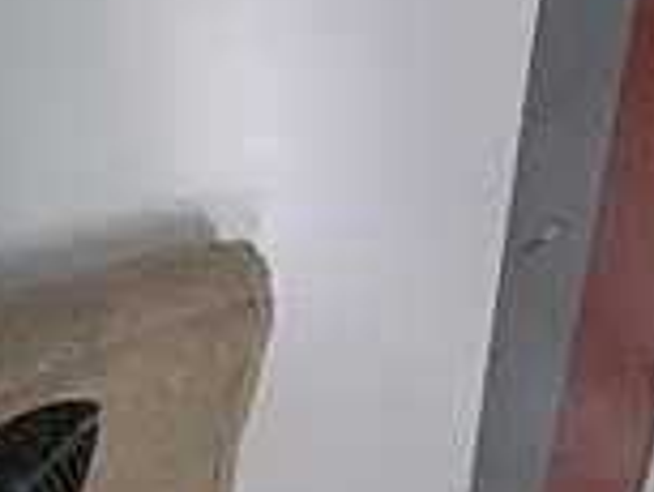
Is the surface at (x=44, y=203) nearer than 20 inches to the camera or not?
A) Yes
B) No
A)
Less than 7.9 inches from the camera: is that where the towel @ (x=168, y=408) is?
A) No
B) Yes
A)
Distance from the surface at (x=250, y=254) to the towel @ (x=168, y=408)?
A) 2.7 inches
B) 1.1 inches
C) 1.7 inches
A)
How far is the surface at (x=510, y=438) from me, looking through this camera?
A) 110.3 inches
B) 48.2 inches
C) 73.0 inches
A)
